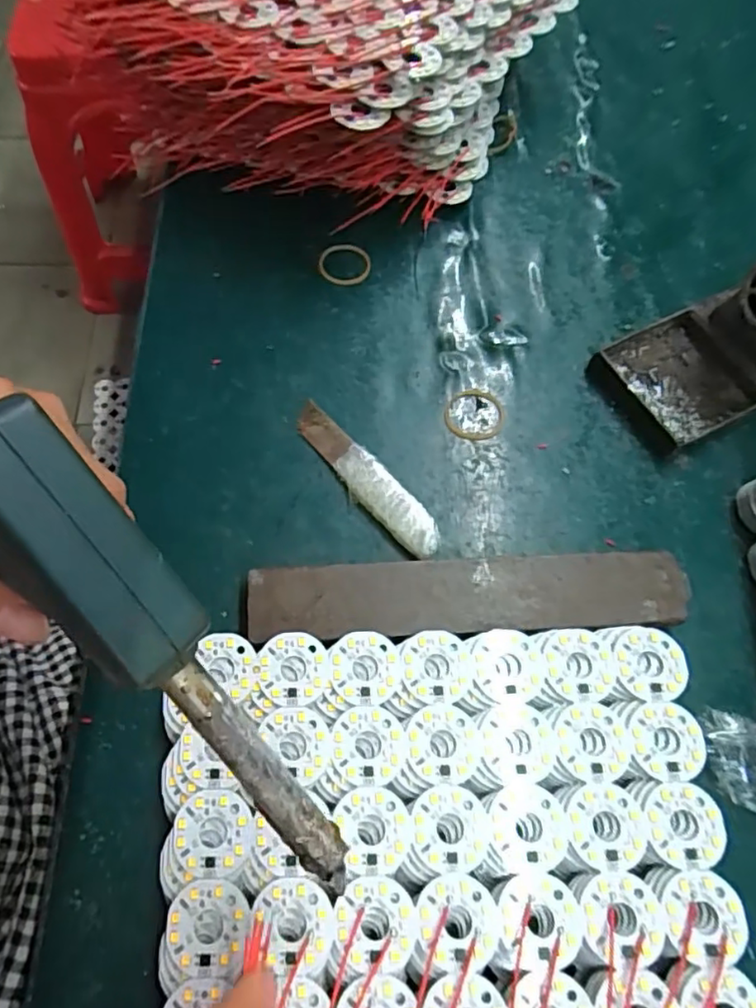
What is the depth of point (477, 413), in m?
0.33
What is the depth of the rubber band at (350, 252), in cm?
36.6
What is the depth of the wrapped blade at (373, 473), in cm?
31.0
